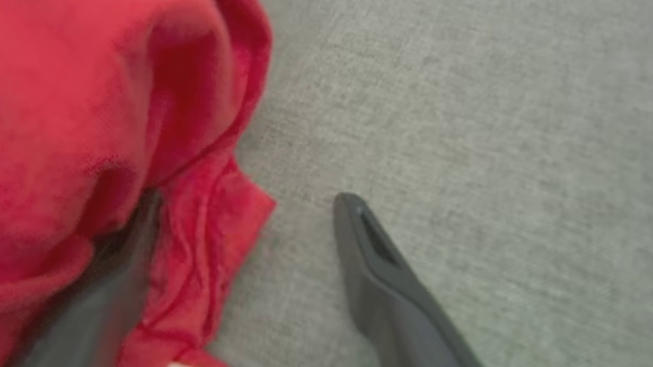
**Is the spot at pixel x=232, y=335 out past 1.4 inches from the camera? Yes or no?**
yes

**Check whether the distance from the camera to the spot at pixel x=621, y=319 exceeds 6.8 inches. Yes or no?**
no

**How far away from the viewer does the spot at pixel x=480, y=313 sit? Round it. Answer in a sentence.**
Along the camera's viewing axis, the spot at pixel x=480, y=313 is 4 inches out.

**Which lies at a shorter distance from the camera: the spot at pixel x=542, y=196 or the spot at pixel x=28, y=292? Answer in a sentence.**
Weighing the spot at pixel x=542, y=196 against the spot at pixel x=28, y=292 for camera distance, the nearer is the spot at pixel x=28, y=292.

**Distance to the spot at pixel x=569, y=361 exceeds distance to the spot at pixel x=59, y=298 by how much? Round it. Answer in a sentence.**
The depth of the spot at pixel x=569, y=361 minus the depth of the spot at pixel x=59, y=298 comes out to 1 inch.

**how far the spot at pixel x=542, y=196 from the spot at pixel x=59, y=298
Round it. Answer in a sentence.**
The spot at pixel x=542, y=196 and the spot at pixel x=59, y=298 are 4 inches apart.

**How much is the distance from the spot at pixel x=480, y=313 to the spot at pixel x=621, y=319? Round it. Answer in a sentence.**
The estimated distance from the spot at pixel x=621, y=319 to the spot at pixel x=480, y=313 is 1 inch.

